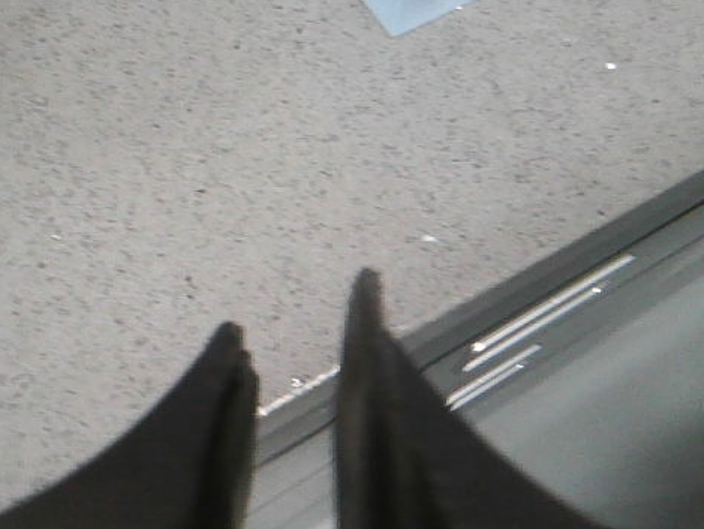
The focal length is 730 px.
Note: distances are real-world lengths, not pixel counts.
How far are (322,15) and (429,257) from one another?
0.462 ft

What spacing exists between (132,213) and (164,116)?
52 millimetres

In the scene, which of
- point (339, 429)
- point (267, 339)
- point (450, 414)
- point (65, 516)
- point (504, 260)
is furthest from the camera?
point (504, 260)

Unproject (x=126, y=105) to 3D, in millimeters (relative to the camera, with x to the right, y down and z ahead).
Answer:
(-106, -74, 335)

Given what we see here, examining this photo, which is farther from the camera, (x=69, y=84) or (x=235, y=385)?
(x=69, y=84)

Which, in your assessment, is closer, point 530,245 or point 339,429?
point 339,429

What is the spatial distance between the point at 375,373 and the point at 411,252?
21.8 cm

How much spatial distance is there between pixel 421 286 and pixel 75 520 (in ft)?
0.83

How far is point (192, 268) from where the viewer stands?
1.005ft

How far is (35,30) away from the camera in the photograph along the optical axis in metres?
0.35

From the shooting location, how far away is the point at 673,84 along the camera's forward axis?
367mm

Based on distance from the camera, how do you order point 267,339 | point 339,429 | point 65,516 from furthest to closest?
point 267,339, point 339,429, point 65,516

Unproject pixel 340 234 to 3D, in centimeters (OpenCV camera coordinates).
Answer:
(-0.5, -1.3, 31.9)

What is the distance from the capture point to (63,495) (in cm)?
7.0

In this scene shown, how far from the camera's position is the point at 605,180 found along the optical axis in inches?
13.45

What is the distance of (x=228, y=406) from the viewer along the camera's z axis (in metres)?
0.10

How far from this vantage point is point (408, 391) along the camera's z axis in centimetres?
9.6

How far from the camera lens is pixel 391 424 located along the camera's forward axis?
8.9cm

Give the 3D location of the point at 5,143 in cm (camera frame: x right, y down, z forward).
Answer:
(-15.6, -5.4, 32.1)

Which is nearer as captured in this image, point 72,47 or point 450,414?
point 450,414

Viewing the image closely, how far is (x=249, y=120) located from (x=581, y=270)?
16.7 cm

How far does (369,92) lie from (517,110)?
0.234 feet

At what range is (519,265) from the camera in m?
0.32
